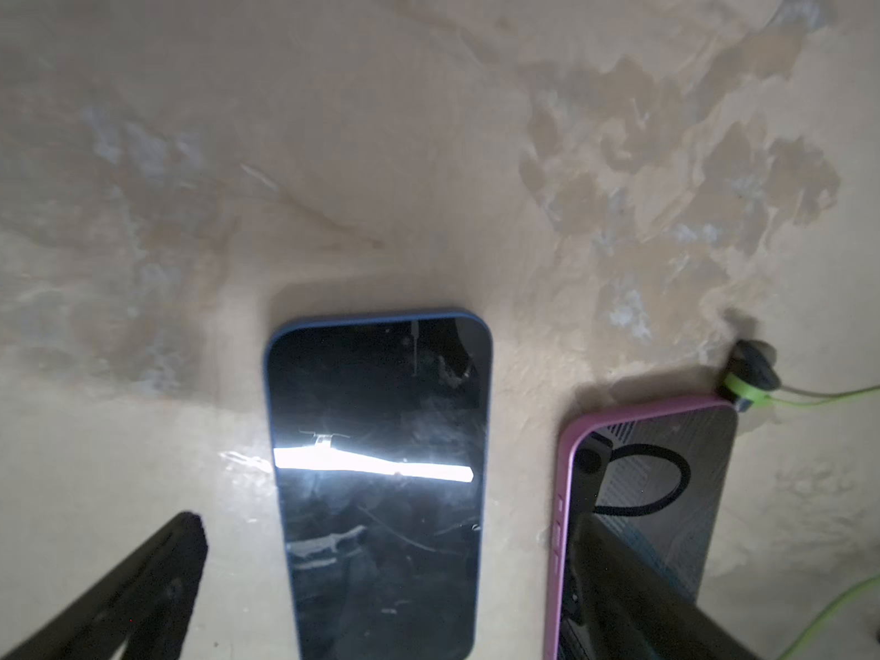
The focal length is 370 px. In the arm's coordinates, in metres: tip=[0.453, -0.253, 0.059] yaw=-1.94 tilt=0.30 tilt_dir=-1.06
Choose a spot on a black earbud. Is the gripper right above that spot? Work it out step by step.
Black earbud: pixel (748, 374)
Going straight down, the gripper lands at: (377, 461)
Error right in the image ≈ 0.143 m
Error up in the image ≈ 0.020 m
Image right, in the arm's axes = (cos(yaw), sin(yaw)) = (cos(-1.94), sin(-1.94)) = (-0.361, -0.933)
Image up, in the arm's axes = (-sin(yaw), cos(yaw)) = (0.933, -0.361)
Move = error right * image right + error up * image up = 0.143 * (-0.361, -0.933) + 0.020 * (0.933, -0.361) = (-0.033, -0.141) m
Target = tip + move = (0.453, -0.253) + (-0.033, -0.141) = (0.420, -0.394) m
Distance to move = sqrt((-0.033)^2 + (-0.141)^2) = 0.145 m
Lined up (within 0.02 m)? 0.145 >= 0.02, so no
